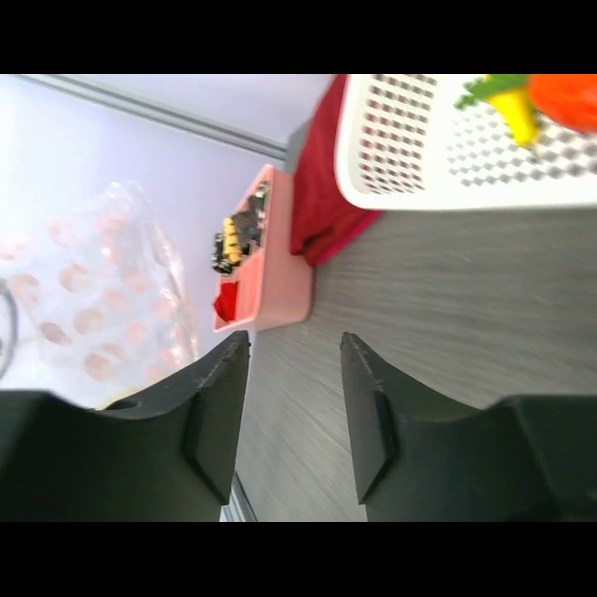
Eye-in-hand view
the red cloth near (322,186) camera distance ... 18.5 inches
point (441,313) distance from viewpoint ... 11.7 inches
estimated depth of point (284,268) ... 20.1 inches
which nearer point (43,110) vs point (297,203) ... point (297,203)
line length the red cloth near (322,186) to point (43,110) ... 21.7 inches
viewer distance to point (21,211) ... 25.6 inches
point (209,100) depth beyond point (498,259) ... 15.7 inches
